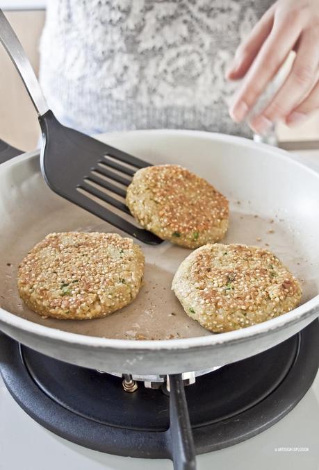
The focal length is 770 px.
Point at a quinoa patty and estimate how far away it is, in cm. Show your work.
Pixel: (234, 287)
Edges: (173, 284), (301, 289)
Size in the image = √((301 - 173)² + (289 - 284)²) = 128 px
Physical size ≈ 7.7 cm
Depth = focal length × physical size / size in the image = 770 × 7.7 / 128 = 46.3 cm
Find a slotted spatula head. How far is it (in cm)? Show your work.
Pixel: (90, 174)
Edges: (39, 117), (158, 242)
Size in the image = √((158 - 39)² + (242 - 117)²) = 173 px
Physical size ≈ 11.9 cm
Depth = focal length × physical size / size in the image = 770 × 11.9 / 173 = 53.0 cm
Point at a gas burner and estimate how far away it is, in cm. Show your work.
Pixel: (156, 380)
Edges: (100, 373), (221, 366)
Size in the image = √((221 - 100)² + (373 - 366)²) = 121 px
Physical size ≈ 6.8 cm
Depth = focal length × physical size / size in the image = 770 × 6.8 / 121 = 43.3 cm
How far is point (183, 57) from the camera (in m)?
0.583
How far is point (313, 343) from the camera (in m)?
0.456
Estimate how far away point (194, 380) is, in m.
0.435
